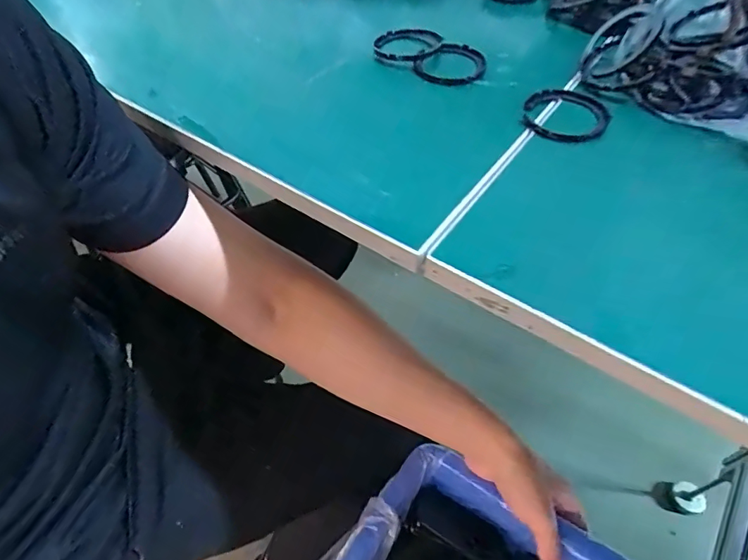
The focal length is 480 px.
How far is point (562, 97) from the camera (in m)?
0.30
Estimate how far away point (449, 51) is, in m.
0.34
